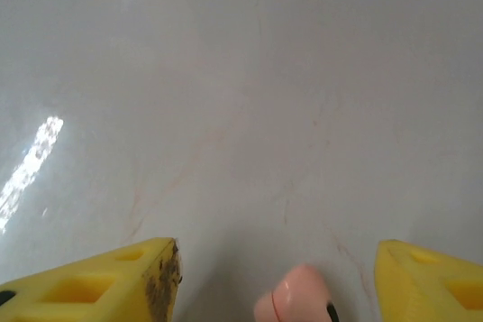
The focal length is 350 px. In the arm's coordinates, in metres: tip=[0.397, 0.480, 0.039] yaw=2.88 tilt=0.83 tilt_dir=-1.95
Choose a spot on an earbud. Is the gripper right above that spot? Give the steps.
Earbud: at (298, 305)
Going straight down, the gripper lands at: (270, 256)
Gap right in the image ~ 0.006 m
Gap up in the image ~ -0.012 m
Image right, in the arm's axes = (cos(yaw), sin(yaw)) = (cos(2.88), sin(2.88)) = (-0.966, 0.259)
Image up, in the arm's axes = (-sin(yaw), cos(yaw)) = (-0.259, -0.966)
Move = gap right * image right + gap up * image up = 0.006 * (-0.966, 0.259) + (-0.012) * (-0.259, -0.966) = (-0.003, 0.013) m
New position = tip + move = (0.397, 0.480) + (-0.003, 0.013) = (0.394, 0.493) m
Distance to move = sqrt((-0.003)**2 + 0.013**2) = 0.013 m
Lined up (within 0.02 m)? 0.013 < 0.02, so yes
